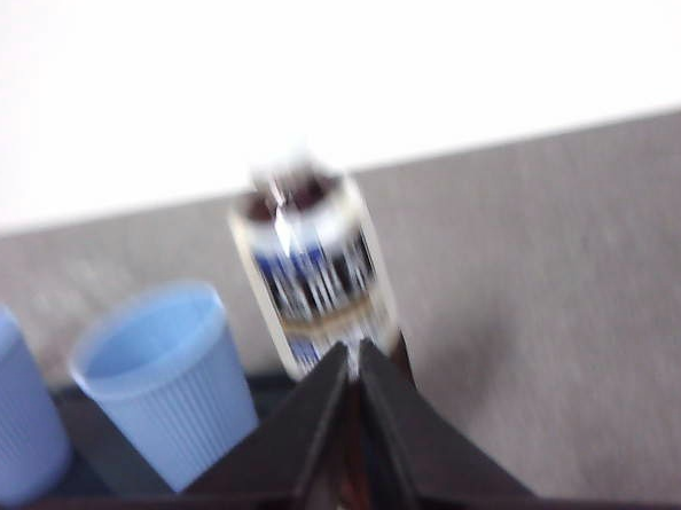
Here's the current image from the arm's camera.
What lateral and vertical jog brings the TCP onto the line toward the cup at (167, 378)? Report lengths in inches. Round it. 4 in left, then 3 in down.
In order to align with the dark bottle at (315, 271), should the arm translate left or right? Left.
How far past the fingertips, in the pointing direction, is the cup at (167, 378)? Report lengths in inches. Round it. 4 in.
